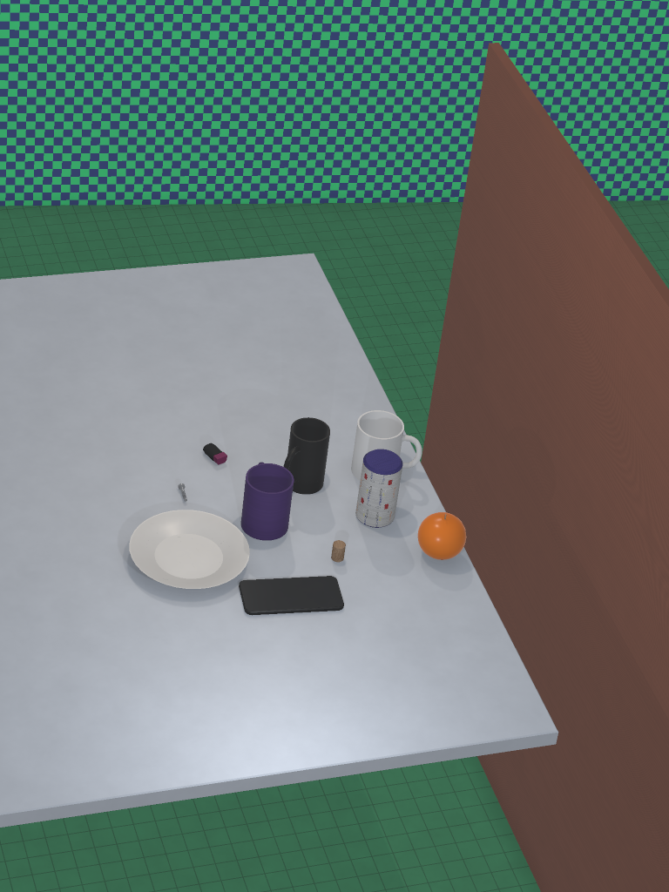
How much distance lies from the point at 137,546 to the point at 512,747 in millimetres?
698

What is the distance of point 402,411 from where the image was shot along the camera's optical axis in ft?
19.29

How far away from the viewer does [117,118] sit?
6295 millimetres

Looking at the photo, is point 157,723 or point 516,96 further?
point 516,96

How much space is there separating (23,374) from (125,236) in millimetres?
2098

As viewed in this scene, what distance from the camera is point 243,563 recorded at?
393.0 cm

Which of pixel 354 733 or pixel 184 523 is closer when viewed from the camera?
pixel 354 733

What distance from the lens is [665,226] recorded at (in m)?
6.67

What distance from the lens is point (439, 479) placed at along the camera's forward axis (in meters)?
5.04

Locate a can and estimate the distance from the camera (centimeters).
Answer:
[379, 488], 400.6 centimeters

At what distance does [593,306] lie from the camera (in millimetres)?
4181

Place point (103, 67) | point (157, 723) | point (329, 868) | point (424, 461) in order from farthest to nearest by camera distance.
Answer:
point (103, 67), point (424, 461), point (329, 868), point (157, 723)

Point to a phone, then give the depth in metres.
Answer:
(291, 595), 3.897 metres

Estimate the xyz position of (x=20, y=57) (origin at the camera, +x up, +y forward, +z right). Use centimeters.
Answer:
(97.8, 613.6, -79.2)

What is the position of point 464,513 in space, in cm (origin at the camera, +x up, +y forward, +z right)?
(-13.6, 491.0, 26.3)

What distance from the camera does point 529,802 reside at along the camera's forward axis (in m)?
4.73

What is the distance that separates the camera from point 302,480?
13.433 ft

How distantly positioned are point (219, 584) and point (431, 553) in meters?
0.36

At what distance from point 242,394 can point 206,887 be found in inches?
39.01
